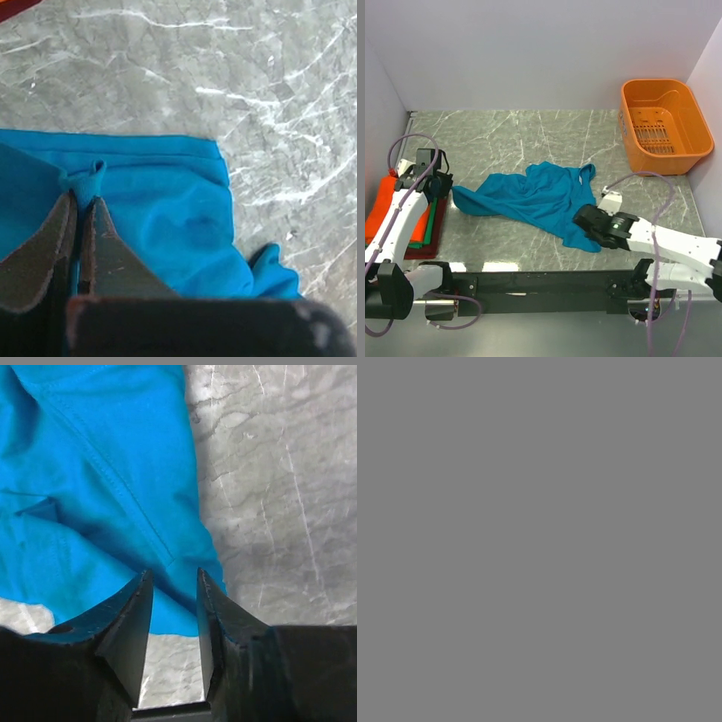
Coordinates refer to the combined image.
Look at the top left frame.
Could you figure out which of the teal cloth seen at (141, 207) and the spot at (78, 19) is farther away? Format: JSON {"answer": "teal cloth seen at (141, 207)"}
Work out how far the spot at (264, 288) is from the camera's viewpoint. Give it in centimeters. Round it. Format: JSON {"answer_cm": 42}
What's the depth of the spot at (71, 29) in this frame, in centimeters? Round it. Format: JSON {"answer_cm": 25}
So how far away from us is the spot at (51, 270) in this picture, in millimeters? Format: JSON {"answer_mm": 84}
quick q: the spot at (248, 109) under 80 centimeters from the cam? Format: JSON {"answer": true}
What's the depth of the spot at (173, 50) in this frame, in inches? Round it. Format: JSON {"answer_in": 11}
